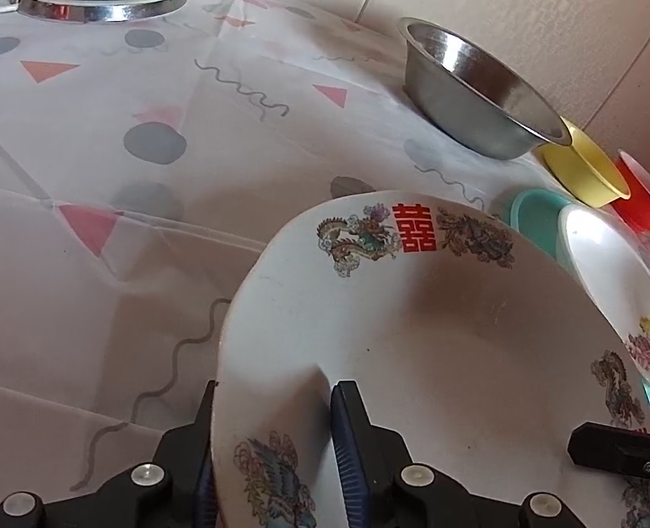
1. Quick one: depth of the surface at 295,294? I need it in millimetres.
About 129 millimetres
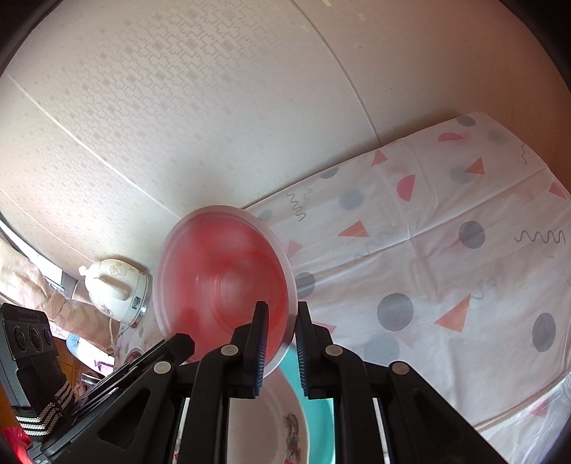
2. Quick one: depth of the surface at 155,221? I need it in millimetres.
About 406 millimetres
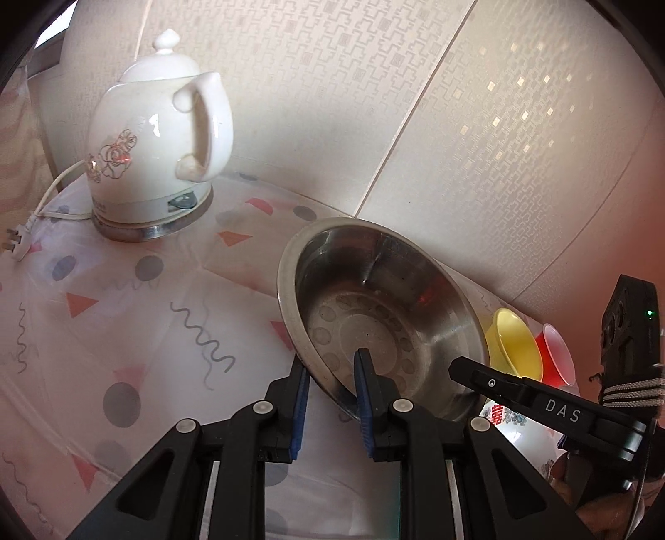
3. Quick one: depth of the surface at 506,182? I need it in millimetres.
About 272 millimetres
